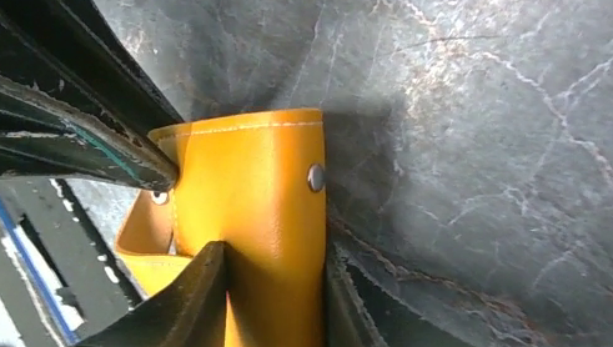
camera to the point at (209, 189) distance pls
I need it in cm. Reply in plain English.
The point at (209, 189) sits about 14.5 cm away.

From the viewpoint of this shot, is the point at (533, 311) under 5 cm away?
No.

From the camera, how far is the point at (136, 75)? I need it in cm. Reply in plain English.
Somewhere near 15.3 cm.

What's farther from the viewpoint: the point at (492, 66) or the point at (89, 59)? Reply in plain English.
the point at (89, 59)

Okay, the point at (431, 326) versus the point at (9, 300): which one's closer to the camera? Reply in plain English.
That would be the point at (431, 326).

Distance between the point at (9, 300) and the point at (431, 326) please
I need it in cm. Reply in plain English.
That's roughly 29.4 cm.

